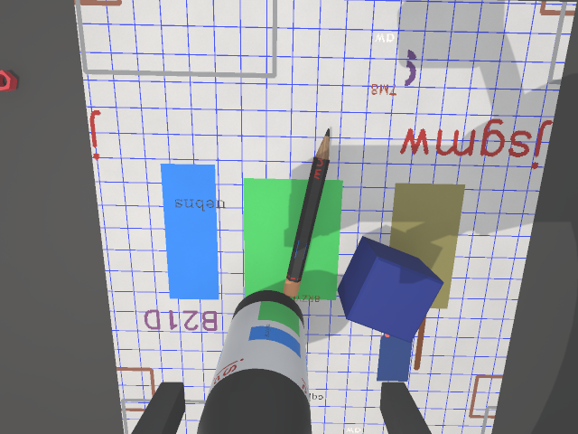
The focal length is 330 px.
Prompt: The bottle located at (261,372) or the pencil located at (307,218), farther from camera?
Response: the pencil

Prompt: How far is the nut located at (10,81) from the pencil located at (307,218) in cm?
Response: 18.1 cm

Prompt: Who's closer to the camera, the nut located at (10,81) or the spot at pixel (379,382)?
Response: the nut located at (10,81)

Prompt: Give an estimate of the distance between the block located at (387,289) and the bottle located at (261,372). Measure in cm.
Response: 7.6 cm

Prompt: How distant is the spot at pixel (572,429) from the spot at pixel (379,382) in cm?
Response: 14.8 cm

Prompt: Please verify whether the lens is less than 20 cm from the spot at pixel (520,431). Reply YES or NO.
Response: NO

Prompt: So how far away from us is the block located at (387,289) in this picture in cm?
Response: 17.4 cm

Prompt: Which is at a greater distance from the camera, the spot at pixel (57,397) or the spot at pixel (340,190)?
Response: the spot at pixel (57,397)

